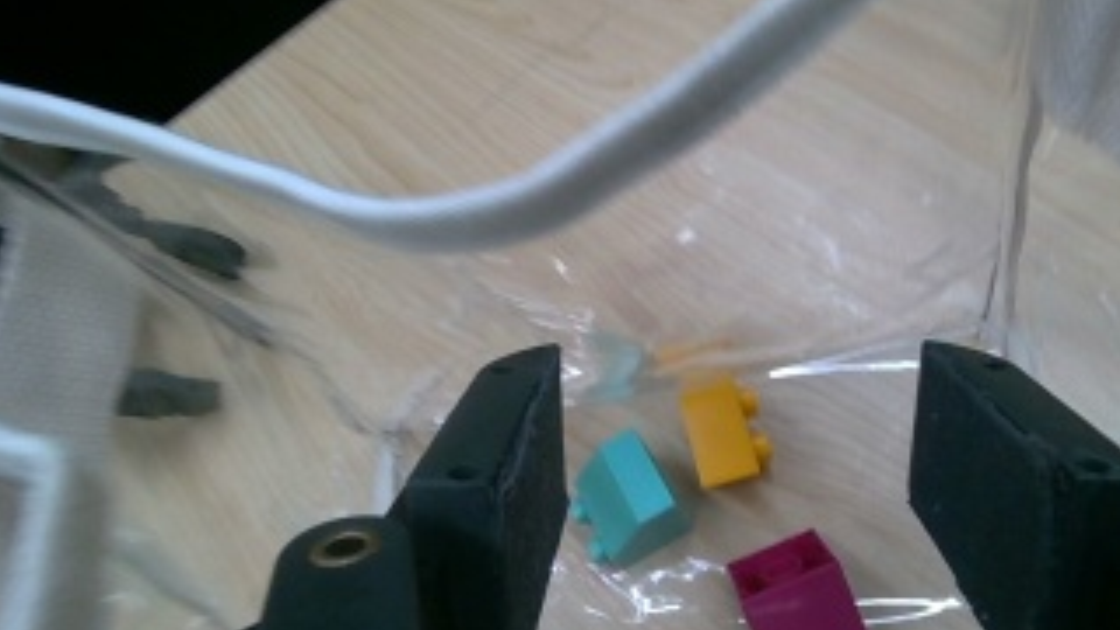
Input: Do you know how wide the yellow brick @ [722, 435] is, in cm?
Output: 2.2 centimetres
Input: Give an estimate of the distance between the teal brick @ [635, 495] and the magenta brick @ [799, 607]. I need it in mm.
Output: 61 millimetres
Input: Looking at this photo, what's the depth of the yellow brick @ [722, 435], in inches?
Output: 9.6 inches
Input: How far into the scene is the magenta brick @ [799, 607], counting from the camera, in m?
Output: 0.222 metres
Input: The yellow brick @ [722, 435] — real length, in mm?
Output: 35 millimetres
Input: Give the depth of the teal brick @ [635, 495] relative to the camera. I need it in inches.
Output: 9.5 inches
